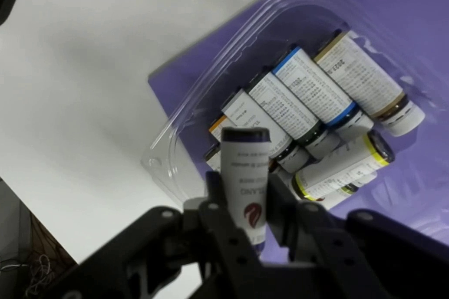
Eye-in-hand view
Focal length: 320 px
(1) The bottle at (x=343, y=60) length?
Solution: 3.0 inches
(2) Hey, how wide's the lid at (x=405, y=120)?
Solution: 0.6 inches
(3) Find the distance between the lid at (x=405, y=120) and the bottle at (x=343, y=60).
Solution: 2.1 inches
